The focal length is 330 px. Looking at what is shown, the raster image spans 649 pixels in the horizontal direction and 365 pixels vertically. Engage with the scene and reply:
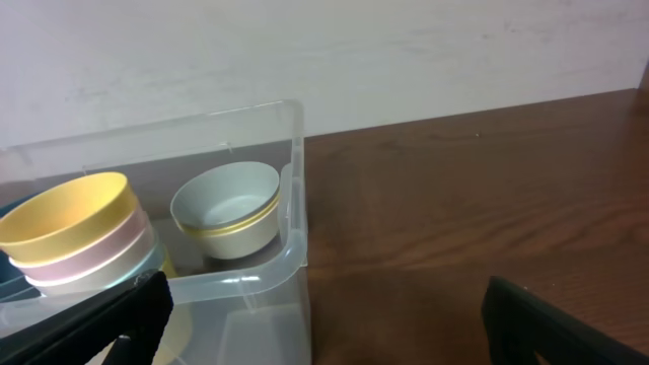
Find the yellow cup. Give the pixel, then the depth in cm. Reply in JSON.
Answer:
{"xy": [66, 215], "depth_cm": 23.2}

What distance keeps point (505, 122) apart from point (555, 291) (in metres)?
0.358

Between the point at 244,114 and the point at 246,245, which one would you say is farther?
the point at 244,114

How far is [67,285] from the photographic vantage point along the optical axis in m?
0.196

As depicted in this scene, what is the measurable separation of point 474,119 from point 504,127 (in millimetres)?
55

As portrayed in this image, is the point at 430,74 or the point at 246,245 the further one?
the point at 430,74

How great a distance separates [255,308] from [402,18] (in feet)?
1.630

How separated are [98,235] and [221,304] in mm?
86

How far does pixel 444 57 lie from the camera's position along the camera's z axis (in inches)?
21.74

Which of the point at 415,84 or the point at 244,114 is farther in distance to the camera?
the point at 415,84

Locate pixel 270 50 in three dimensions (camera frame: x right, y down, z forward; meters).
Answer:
(-0.083, -0.212, 0.530)

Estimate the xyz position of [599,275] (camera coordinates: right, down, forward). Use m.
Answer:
(0.241, 0.081, 0.282)

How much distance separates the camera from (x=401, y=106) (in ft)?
1.951

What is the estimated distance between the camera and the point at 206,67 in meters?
0.540

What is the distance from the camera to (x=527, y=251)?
315 millimetres

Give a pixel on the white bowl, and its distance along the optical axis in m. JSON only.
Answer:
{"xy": [225, 207], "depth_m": 0.407}

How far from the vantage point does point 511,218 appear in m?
0.356

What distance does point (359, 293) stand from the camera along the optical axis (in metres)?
0.304

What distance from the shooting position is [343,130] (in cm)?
61.5
